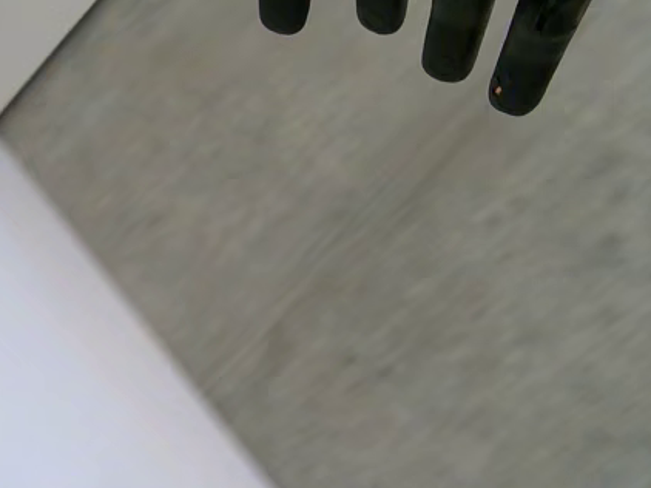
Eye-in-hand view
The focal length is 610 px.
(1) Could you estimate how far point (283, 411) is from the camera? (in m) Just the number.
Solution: 0.643
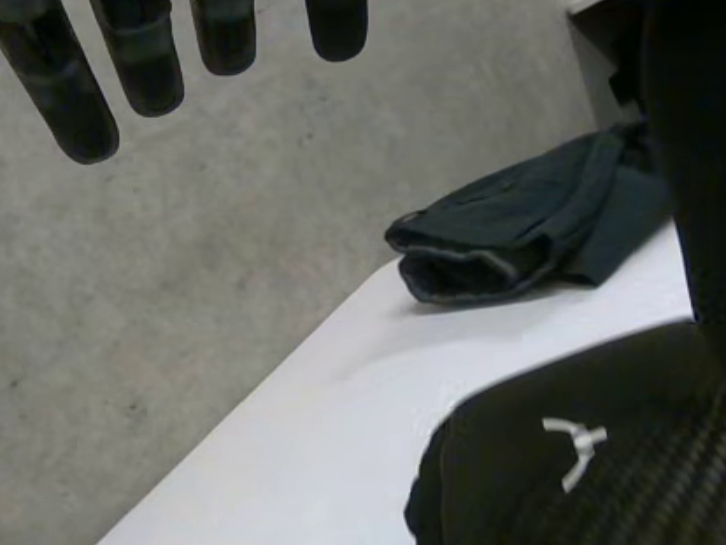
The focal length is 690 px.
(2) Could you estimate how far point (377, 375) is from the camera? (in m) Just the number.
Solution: 0.636
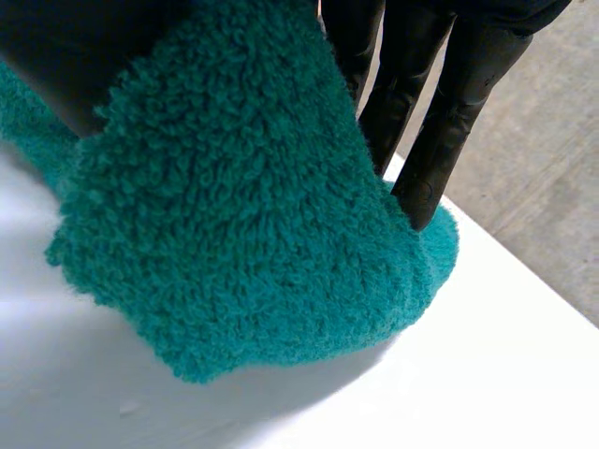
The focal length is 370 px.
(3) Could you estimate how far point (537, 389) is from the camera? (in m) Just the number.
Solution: 0.213
